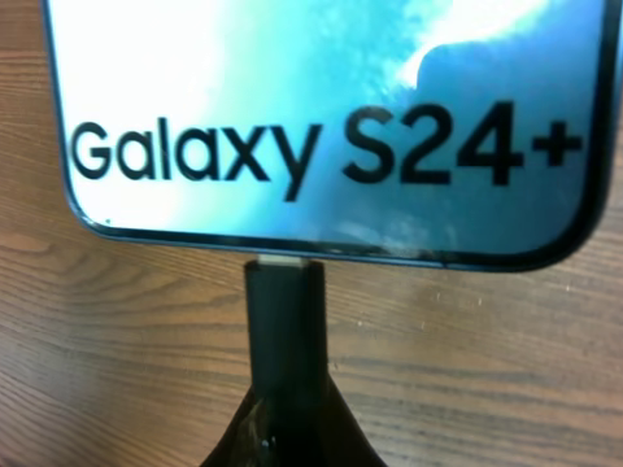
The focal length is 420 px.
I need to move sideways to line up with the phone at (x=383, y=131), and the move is 0.4 inches right.
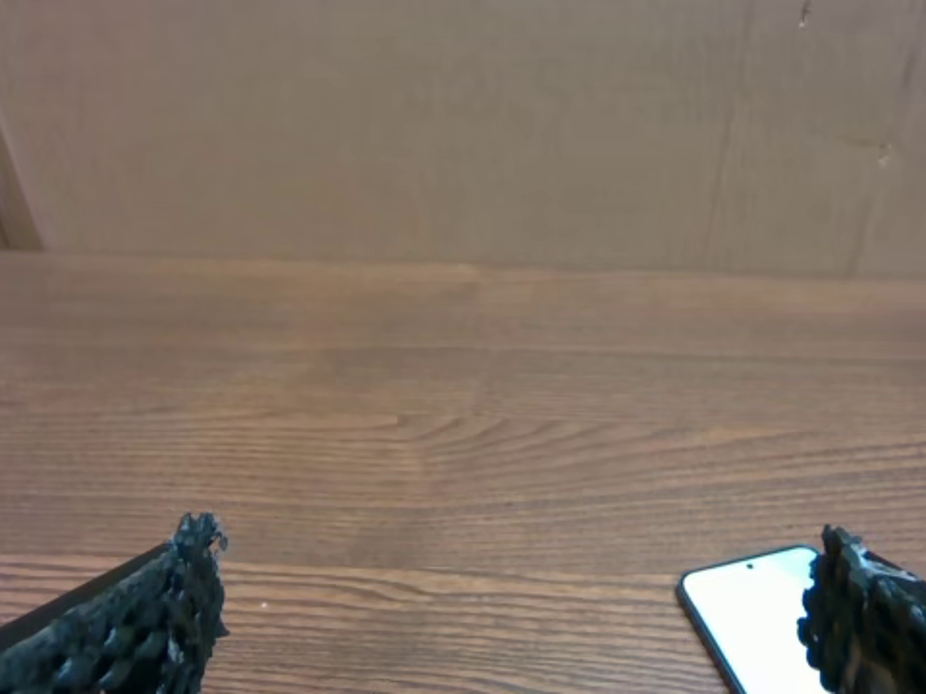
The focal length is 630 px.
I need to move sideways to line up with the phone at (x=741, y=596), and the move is 3.9 inches right.
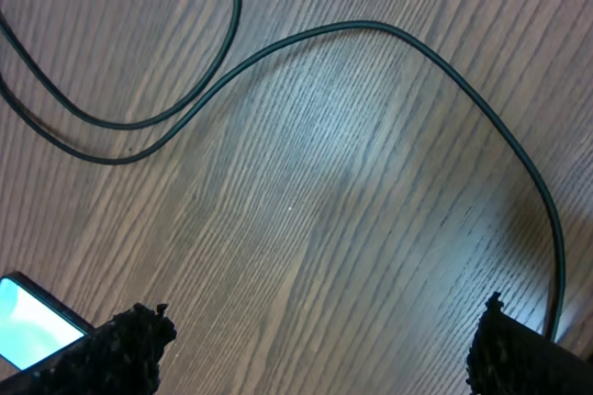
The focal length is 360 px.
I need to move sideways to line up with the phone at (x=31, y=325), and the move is 9.8 inches left.
